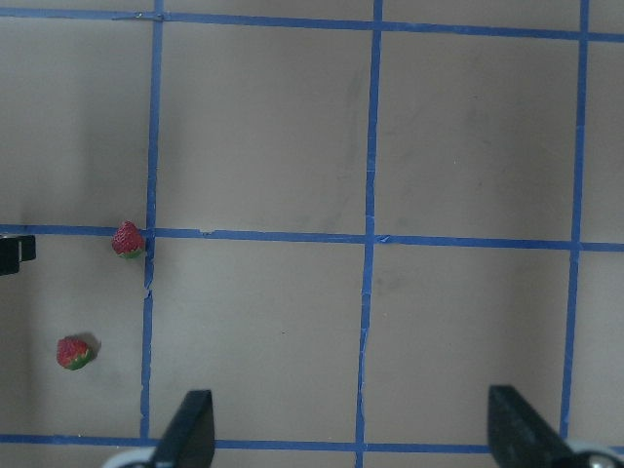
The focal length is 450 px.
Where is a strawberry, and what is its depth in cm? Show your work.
Pixel: (129, 243)
Edges: (117, 231), (140, 253)
Size in the image = √((140 - 117)² + (253 - 231)²) = 32 px
Physical size ≈ 3.4 cm
Distance = focal length × physical size / size in the image = 450 × 3.4 / 32 = 47.8 cm
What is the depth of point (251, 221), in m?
0.51
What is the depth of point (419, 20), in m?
0.51
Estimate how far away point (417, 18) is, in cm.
50.6
